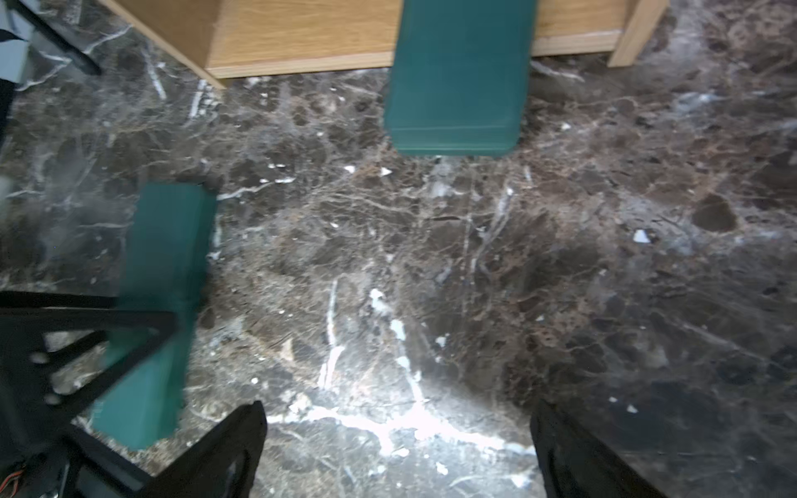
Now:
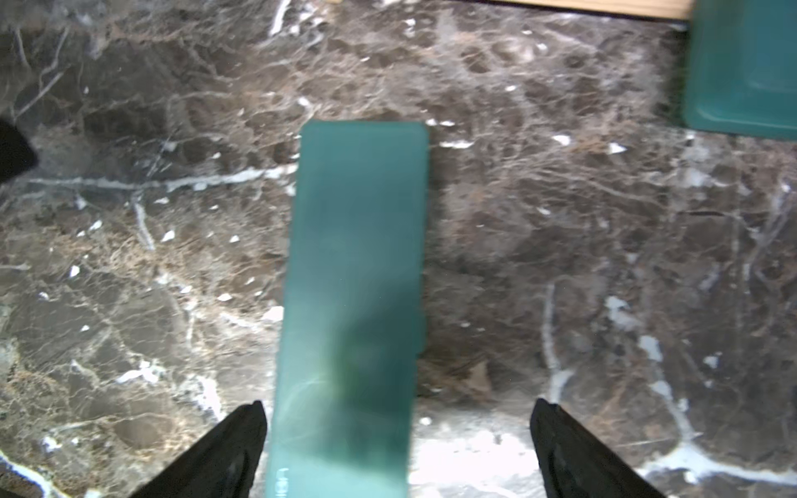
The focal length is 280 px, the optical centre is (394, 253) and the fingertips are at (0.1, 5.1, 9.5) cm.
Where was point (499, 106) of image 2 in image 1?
[312, 149]
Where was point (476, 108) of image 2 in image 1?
[298, 152]
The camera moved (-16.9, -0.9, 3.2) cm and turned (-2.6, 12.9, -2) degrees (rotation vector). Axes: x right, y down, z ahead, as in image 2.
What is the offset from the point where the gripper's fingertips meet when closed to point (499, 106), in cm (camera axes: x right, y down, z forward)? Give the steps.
In image 1: (312, 149)
Lens distortion: small
With the camera's turn undone = (312, 149) rotated by (2.6, -12.9, 2) degrees = (239, 119)
Disparity in x = 239 − 499 = -260 px
Pixels from centre = 239 − 394 = -155 px
Depth = (focal length × move right − pixels from centre × move ahead) / disparity = (280 × (-16.9) − (-155) × 3.2) / (-260) = (-4732 − (-496)) / (-260) = -4236 / (-260) = 16.3 cm
Right of the camera ≈ 6.1 cm
Down from the camera ≈ -8.0 cm
From the fingertips = (right, down, depth) − fingertips = (6.1, -8.0, 16.3) − (0.1, 5.1, 9.5) = (6.0, -13.1, 6.8) cm
Between the fingers? no
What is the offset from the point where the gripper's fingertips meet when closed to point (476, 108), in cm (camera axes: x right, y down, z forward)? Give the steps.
In image 1: (298, 152)
Lens distortion: small
With the camera's turn undone = (298, 152) rotated by (2.6, -12.9, 2) degrees = (222, 120)
Disparity in x = 222 − 476 = -254 px
Pixels from centre = 222 − 394 = -172 px
Depth = (focal length × move right − pixels from centre × move ahead) / disparity = (280 × (-16.9) − (-172) × 3.2) / (-254) = (-4732 − (-550.4)) / (-254) = -4181.6 / (-254) = 16.5 cm
Right of the camera ≈ 4.9 cm
Down from the camera ≈ -8.0 cm
From the fingertips = (right, down, depth) − fingertips = (4.9, -8.0, 16.5) − (0.1, 5.1, 9.5) = (4.8, -13.1, 7.0) cm
Between the fingers? no
